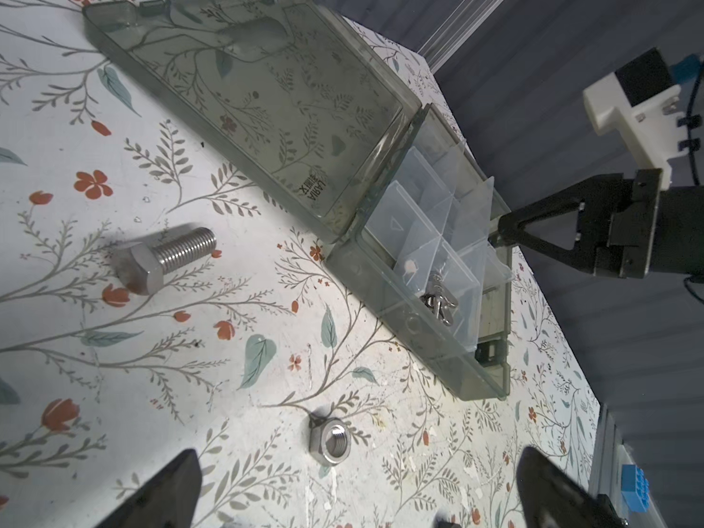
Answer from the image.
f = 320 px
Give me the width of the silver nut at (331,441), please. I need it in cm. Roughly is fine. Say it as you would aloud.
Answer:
Three centimetres
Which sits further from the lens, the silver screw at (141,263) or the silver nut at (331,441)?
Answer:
The silver nut
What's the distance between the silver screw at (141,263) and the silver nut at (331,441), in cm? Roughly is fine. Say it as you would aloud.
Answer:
Fourteen centimetres
